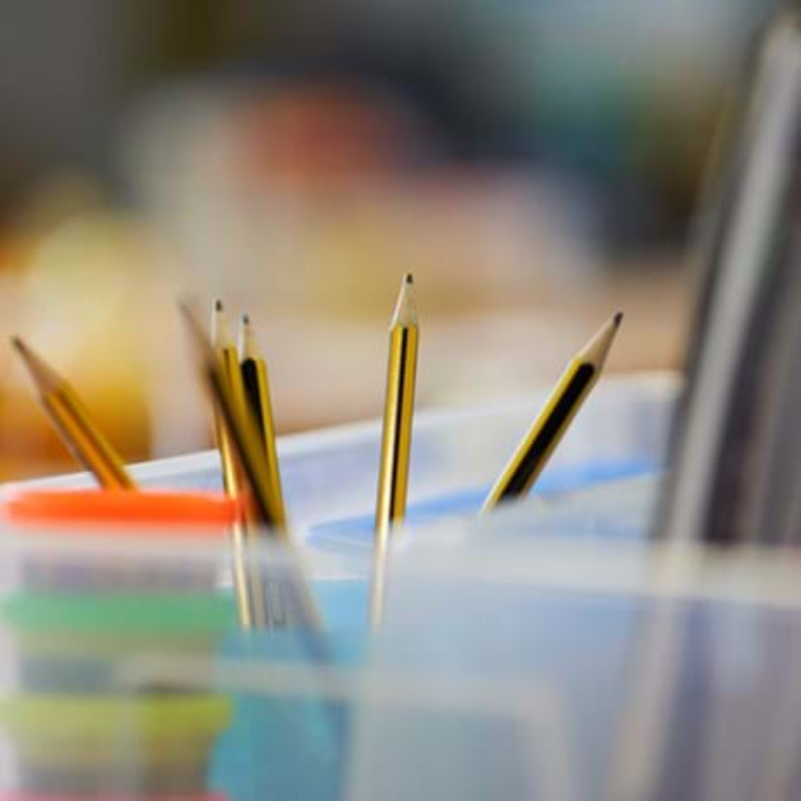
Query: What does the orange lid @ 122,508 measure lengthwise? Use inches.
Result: 2.1 in
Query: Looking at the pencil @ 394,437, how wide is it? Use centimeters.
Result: 0.6 cm
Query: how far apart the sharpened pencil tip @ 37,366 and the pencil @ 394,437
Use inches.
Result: 3.7 in
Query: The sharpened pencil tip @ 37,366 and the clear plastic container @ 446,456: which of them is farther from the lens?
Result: the clear plastic container
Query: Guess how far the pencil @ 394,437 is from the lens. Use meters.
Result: 0.622 m
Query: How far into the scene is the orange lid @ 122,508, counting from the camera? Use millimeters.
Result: 549 mm
